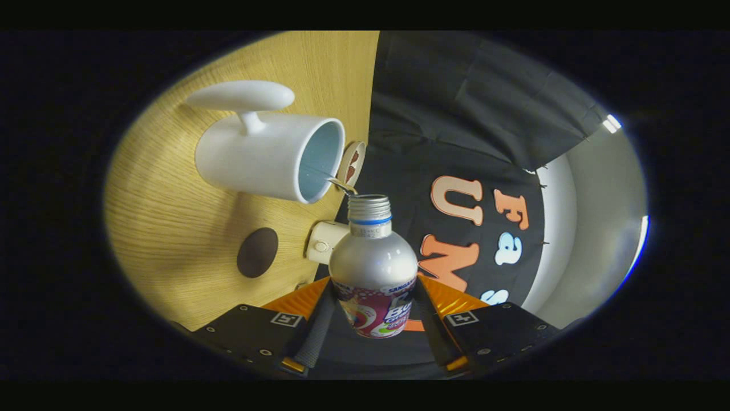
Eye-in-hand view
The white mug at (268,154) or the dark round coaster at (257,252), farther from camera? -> The dark round coaster
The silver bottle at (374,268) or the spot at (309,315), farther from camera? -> The silver bottle at (374,268)
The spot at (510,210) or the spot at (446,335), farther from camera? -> The spot at (510,210)
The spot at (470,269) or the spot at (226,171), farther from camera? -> The spot at (470,269)
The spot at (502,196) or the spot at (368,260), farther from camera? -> The spot at (502,196)
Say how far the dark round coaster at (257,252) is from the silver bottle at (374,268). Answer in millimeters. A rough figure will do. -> 233 millimetres
